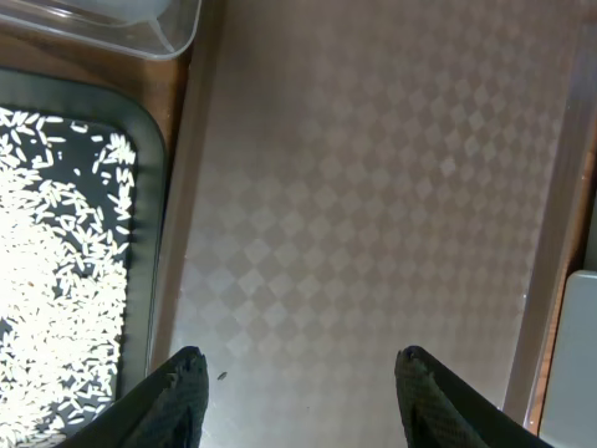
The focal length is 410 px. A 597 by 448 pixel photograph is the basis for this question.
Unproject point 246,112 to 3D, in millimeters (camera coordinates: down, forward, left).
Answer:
(-58, 211, 27)

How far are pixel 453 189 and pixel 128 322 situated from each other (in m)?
0.218

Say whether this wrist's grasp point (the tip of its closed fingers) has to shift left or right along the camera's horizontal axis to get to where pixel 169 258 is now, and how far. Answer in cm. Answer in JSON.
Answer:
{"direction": "left", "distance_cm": 6.3}

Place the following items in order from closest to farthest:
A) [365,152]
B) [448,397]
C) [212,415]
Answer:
[448,397] < [212,415] < [365,152]

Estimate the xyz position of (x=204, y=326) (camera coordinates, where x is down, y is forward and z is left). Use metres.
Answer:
(0.055, 0.214, 0.050)

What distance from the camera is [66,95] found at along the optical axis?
174 mm

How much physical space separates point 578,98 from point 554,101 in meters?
0.031

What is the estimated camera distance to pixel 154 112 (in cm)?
19.3

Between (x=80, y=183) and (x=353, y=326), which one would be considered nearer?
(x=80, y=183)

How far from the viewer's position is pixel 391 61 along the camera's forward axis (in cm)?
24.5

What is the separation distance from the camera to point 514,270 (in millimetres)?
314

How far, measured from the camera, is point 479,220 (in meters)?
0.292

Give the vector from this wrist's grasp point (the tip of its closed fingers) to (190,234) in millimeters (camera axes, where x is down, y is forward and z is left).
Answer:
(-29, 111, 54)

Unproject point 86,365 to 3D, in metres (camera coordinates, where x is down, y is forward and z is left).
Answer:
(0.068, 0.192, 0.102)

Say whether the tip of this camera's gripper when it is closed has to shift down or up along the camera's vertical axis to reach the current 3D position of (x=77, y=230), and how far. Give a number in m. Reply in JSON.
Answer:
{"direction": "up", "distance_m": 0.031}

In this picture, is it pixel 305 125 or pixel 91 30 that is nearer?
pixel 91 30

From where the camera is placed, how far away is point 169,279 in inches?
7.98

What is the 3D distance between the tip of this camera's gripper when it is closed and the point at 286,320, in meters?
0.142

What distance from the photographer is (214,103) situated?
203 millimetres

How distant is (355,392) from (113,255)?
17.2 centimetres

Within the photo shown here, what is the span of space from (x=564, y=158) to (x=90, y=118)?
33.9cm

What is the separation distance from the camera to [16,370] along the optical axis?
18.0 cm

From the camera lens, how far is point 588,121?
0.331 m

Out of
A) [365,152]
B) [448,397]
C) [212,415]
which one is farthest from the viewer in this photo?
[365,152]

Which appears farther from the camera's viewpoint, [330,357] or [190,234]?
[330,357]

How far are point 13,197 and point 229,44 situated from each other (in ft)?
0.401

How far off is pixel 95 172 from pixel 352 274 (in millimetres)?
153
